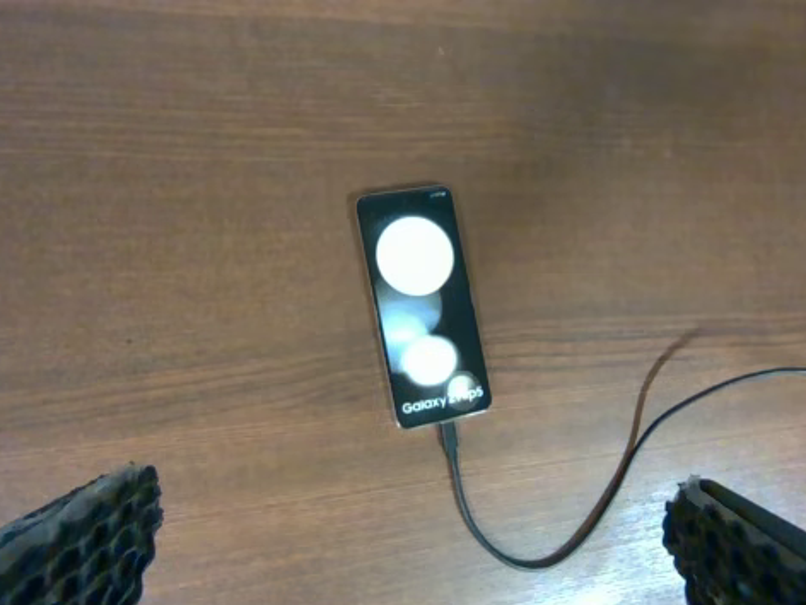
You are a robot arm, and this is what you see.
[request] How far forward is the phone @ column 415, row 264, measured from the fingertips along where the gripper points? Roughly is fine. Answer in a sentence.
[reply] For the fingertips to be even with the phone @ column 415, row 264, the arm must advance 299 mm.
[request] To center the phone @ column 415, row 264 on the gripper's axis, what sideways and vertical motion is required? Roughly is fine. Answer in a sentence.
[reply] To line the gripper up with the phone @ column 415, row 264 in its own frame, it should move 7 mm left and 74 mm down.
